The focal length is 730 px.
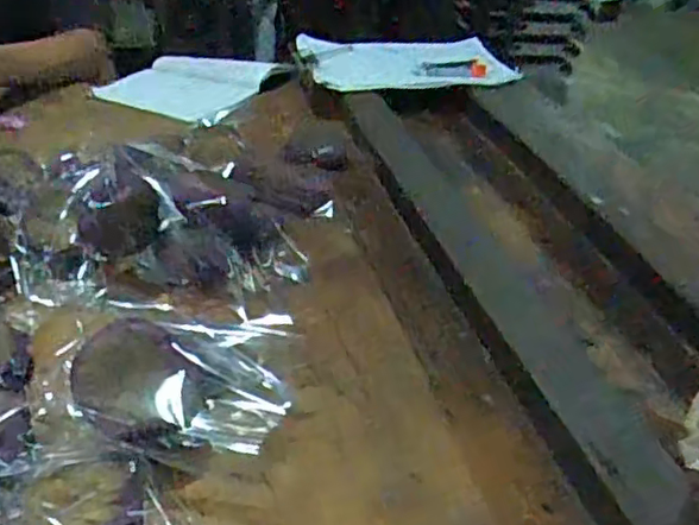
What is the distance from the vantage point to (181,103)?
1080 millimetres

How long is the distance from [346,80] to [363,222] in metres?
0.344

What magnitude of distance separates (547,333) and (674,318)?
11.9 cm

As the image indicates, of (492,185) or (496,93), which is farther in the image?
(496,93)

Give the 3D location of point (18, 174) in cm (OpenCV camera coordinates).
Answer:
(-35.7, -9.5, 78.7)

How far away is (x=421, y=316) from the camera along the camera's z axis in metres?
0.667

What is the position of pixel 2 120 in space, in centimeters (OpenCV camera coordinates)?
(-47.0, -19.3, 99.2)

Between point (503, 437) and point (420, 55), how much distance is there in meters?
0.785

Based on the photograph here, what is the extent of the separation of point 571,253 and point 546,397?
236 mm

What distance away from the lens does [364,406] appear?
0.572 metres

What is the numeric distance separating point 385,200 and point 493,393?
12.69 inches

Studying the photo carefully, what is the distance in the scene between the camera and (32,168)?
2.669ft

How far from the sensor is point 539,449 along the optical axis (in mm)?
518

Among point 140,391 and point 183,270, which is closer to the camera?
point 140,391

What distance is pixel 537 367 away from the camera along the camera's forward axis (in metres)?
0.587

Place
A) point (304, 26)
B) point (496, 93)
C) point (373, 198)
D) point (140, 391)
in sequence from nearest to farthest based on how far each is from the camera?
point (140, 391), point (373, 198), point (496, 93), point (304, 26)

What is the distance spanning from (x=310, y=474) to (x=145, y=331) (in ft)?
0.528

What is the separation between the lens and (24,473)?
48.3cm

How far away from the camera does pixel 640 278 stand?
698mm

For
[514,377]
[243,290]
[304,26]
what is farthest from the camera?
[304,26]

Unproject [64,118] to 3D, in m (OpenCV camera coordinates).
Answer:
(-0.394, -0.200, 1.012)

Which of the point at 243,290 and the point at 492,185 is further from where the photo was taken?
the point at 492,185

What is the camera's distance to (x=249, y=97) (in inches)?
43.05
